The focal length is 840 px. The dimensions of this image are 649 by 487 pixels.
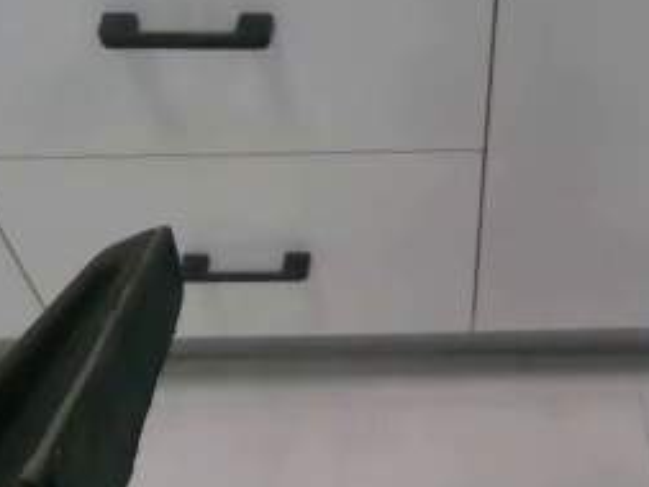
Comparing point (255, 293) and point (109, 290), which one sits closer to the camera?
point (109, 290)

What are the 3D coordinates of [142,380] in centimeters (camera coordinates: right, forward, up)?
(-2.3, 11.0, -1.8)

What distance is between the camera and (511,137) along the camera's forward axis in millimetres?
585

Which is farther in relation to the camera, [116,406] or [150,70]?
[150,70]

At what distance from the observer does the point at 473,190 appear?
2.061 feet

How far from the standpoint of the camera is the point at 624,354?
854 mm

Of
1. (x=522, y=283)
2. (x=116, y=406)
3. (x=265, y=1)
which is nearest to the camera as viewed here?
(x=116, y=406)

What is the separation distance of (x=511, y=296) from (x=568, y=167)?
15.6 cm

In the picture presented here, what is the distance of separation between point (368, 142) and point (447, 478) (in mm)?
359

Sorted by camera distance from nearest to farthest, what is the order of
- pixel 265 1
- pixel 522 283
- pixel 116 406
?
pixel 116 406 < pixel 265 1 < pixel 522 283

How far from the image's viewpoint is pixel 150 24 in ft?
1.756

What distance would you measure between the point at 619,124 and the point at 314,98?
0.211 meters

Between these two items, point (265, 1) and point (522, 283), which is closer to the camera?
point (265, 1)

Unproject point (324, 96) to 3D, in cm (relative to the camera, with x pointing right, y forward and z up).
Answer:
(0.1, 56.9, 9.7)

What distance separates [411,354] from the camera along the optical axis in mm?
873

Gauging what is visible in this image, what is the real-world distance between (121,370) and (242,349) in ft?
2.567

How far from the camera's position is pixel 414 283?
2.334 feet

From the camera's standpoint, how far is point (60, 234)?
68.0 cm

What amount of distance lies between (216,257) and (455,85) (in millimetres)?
250

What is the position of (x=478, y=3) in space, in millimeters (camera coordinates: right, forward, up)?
(93, 509, 144)

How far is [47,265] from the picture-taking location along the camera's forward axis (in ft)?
2.321

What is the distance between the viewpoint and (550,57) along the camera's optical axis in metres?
0.534

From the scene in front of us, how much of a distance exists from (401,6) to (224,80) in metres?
0.126
